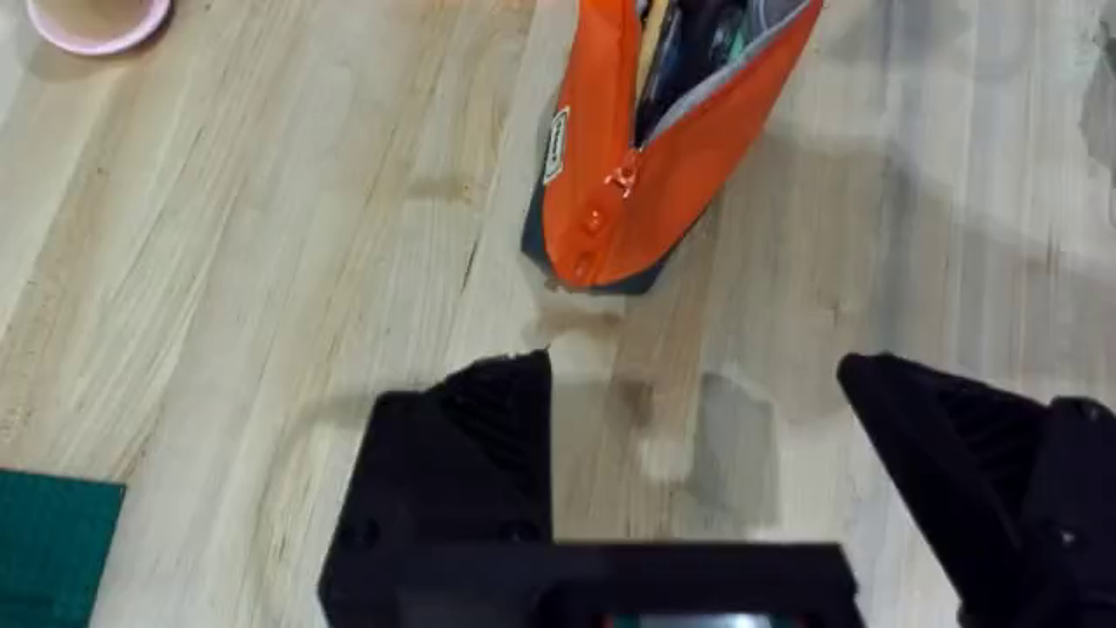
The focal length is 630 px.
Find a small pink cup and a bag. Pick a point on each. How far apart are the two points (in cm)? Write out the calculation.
Small pink cup: at (95, 27), depth ≈ 35.8 cm
Bag: at (625, 189), depth ≈ 27.7 cm
Gap in the image plane ≈ 30.9 cm
Depth gap = 35.8 − 27.7 = 8.1 cm
Distance = √(gap in the image plane² + depth gap²) = √(30.9² + 8.1²) = 31.9 cm
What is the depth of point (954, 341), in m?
0.366
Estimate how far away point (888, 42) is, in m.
0.408
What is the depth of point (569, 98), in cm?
32.1
